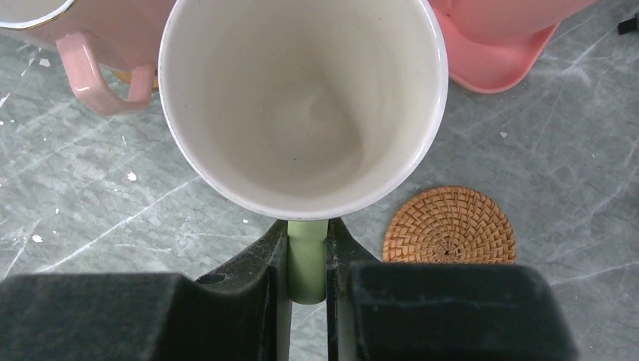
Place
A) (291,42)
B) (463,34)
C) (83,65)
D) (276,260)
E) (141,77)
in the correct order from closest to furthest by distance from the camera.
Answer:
(276,260) → (291,42) → (83,65) → (141,77) → (463,34)

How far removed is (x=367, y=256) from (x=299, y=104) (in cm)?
7.9

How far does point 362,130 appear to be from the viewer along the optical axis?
0.453 ft

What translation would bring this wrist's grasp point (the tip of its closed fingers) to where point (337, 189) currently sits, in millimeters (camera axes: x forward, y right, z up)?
(-37, 10, 15)

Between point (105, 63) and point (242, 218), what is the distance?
0.139 m

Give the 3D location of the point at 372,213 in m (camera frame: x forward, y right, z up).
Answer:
(0.264, 0.038, -0.028)

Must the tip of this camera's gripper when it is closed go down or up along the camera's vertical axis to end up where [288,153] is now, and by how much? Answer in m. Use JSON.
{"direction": "up", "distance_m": 0.030}

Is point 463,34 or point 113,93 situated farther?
point 463,34

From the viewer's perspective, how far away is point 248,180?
0.339 feet

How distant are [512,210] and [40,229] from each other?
385 millimetres

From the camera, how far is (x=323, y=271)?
116mm

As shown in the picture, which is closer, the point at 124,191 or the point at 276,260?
the point at 276,260

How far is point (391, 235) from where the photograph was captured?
0.853 feet

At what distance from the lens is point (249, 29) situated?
110 mm

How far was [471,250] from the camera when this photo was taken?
26.0 cm

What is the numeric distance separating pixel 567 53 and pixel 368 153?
232mm

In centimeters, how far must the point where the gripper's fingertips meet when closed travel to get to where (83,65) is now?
13.0

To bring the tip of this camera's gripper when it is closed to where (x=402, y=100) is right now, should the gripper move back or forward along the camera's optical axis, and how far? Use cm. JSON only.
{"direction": "back", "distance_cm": 4.0}

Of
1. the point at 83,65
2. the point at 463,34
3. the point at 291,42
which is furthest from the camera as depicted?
the point at 463,34

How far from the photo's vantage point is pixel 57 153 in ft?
0.855

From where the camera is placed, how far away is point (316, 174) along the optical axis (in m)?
0.137

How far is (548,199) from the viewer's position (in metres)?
0.263

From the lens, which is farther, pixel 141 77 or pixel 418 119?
pixel 141 77

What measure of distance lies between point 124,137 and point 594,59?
1.244 ft

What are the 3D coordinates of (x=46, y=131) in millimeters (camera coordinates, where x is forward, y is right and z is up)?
(260, -224, 38)

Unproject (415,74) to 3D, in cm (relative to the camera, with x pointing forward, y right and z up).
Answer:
(10.0, 2.8, 3.2)

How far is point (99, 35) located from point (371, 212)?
0.207 metres
